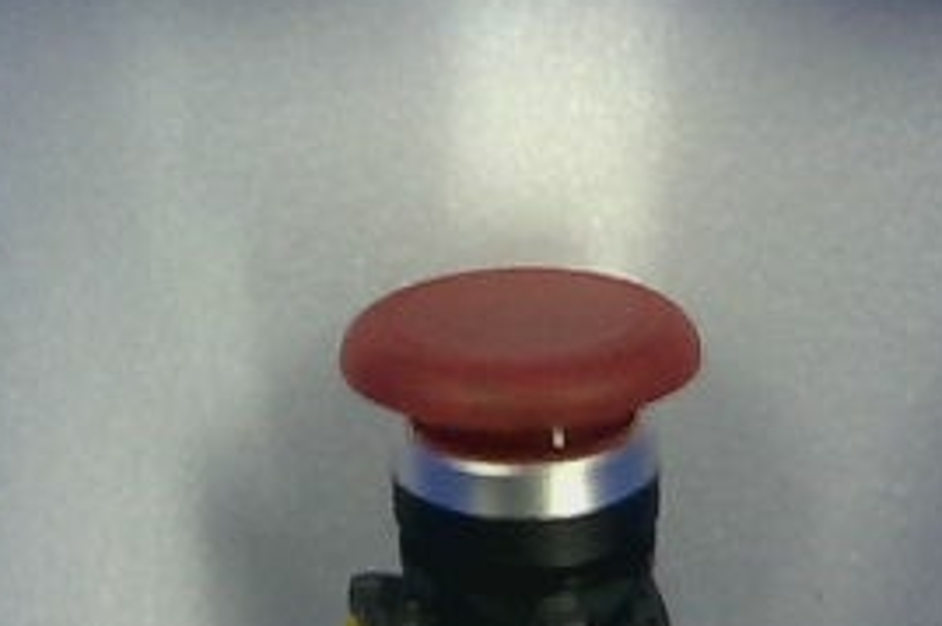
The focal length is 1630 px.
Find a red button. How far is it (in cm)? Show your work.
Pixel: (516, 365)
Opposite edges: (341, 363), (698, 363)
Span in pixels = 698 - 341 = 357 px
Physical span ≈ 4.0 cm
Depth = focal length × physical span / span in pixels = 1630 × 4.0 / 357 = 18.3 cm
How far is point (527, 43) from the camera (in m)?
0.190
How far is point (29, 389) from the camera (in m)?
0.197
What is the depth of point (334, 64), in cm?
19.1
